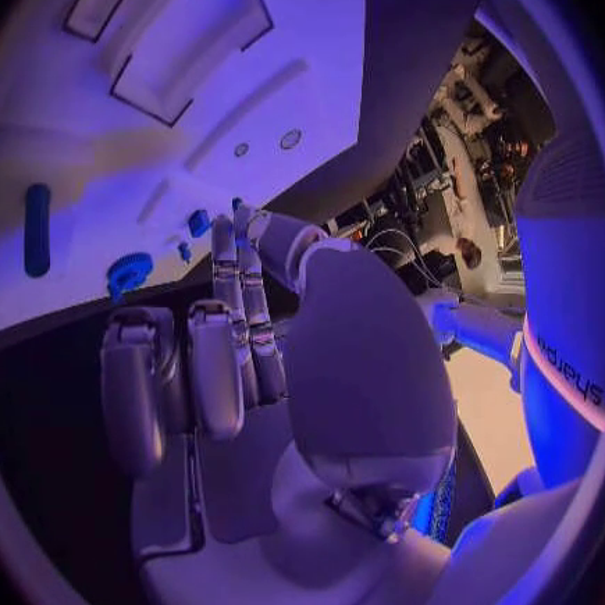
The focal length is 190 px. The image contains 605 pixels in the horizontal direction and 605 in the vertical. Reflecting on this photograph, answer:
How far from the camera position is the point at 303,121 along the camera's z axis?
5.62 inches

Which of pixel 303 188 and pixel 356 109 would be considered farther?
pixel 303 188

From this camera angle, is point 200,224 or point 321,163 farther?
point 321,163

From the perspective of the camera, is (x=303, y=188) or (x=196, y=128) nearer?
(x=196, y=128)

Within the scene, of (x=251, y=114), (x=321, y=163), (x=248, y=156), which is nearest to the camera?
(x=251, y=114)

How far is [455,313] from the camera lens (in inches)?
15.71

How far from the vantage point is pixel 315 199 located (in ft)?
1.238

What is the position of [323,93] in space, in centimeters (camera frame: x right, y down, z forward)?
(2.0, -14.1, 12.1)

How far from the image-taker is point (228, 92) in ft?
0.270

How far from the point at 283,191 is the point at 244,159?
12.2cm

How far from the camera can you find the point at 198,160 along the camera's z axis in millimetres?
119

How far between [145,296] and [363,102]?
45.7 cm

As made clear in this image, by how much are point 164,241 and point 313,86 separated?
0.208 metres

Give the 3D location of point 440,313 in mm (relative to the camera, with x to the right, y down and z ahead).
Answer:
(364, 26, 422)

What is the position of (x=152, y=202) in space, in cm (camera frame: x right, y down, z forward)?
(-13.2, -7.0, 12.3)

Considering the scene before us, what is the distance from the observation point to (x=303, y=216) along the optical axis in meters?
0.444

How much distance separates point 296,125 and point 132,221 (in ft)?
0.559

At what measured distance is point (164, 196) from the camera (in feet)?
0.419

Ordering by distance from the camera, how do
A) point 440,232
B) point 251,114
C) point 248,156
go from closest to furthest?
1. point 251,114
2. point 248,156
3. point 440,232

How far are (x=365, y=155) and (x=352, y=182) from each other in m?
0.109

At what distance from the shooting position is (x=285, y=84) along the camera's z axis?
9.7 cm

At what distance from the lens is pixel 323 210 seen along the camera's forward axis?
0.488 metres

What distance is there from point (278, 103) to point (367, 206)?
4.681 ft
